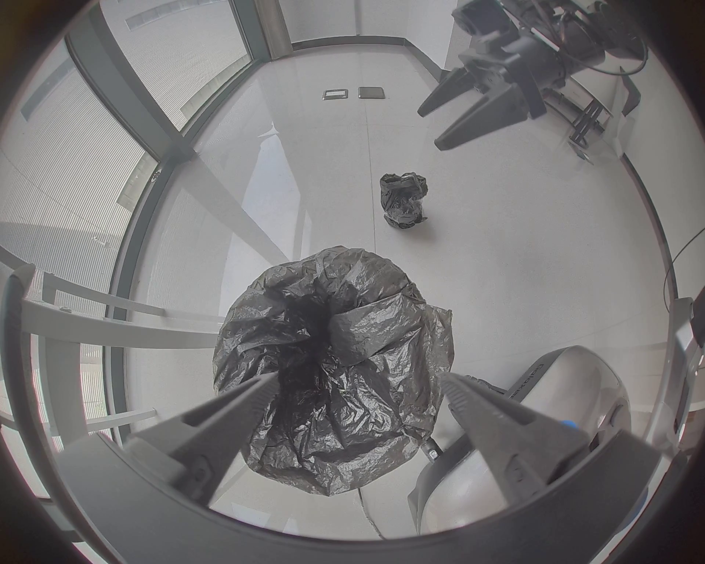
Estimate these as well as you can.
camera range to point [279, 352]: 7.6 inches
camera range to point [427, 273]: 16.8 inches
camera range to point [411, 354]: 6.1 inches
